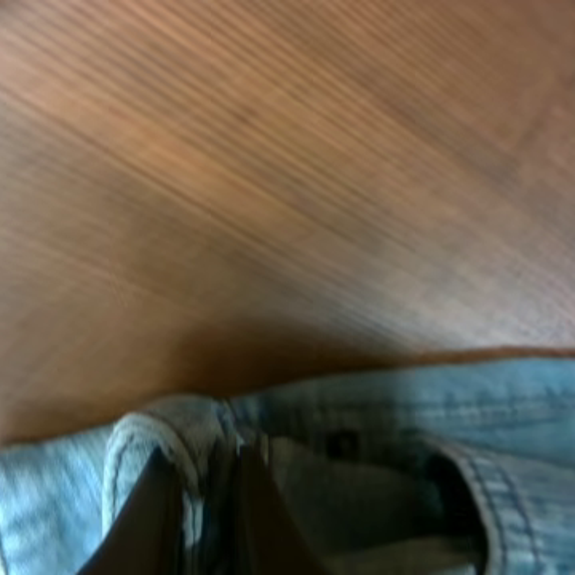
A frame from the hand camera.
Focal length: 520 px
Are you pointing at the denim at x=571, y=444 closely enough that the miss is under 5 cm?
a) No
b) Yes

a

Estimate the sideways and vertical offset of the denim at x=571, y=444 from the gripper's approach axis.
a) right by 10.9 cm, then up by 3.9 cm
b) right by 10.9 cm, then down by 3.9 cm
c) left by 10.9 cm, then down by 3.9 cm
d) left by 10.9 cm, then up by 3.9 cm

b

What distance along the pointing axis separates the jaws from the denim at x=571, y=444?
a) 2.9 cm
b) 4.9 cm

b

